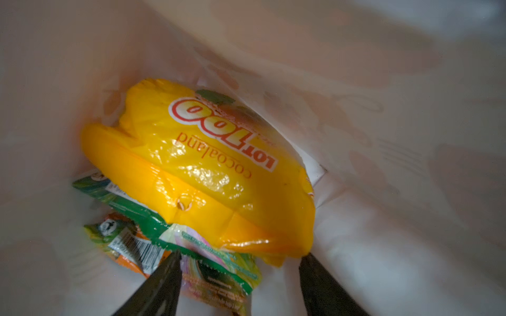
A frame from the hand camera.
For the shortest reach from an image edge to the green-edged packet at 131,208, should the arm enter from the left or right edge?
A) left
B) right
A)
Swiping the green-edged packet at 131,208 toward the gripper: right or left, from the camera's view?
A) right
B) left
A)
